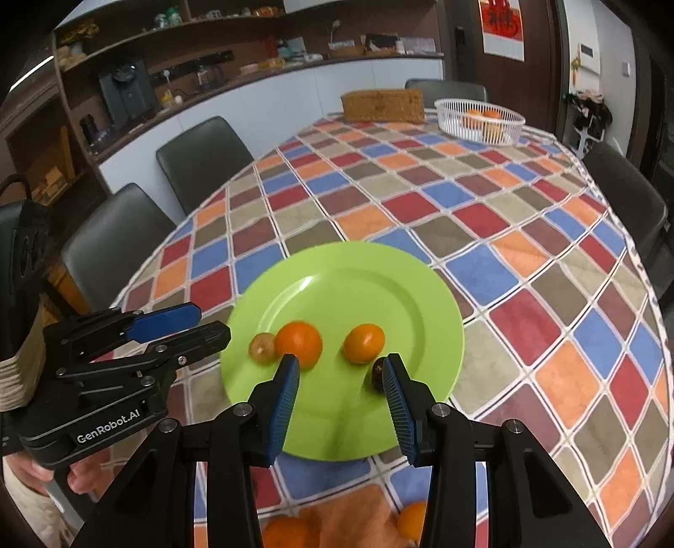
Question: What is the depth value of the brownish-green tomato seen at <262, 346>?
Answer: 21.0 centimeters.

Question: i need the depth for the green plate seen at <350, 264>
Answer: 27.6 centimeters.

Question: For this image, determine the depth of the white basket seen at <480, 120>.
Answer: 45.8 centimeters.

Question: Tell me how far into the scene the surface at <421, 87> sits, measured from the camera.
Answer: 79.7 centimeters.

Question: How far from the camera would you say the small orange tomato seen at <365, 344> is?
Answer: 19.8 centimeters.

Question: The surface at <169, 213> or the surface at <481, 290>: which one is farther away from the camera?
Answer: The surface at <169, 213>.

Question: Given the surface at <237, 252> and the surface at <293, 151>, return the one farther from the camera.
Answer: The surface at <293, 151>.

